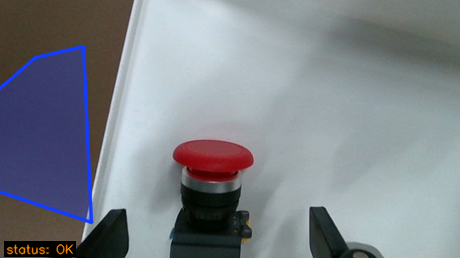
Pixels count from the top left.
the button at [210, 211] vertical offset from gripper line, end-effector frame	1.1cm up
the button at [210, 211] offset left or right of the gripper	0.2cm to the left
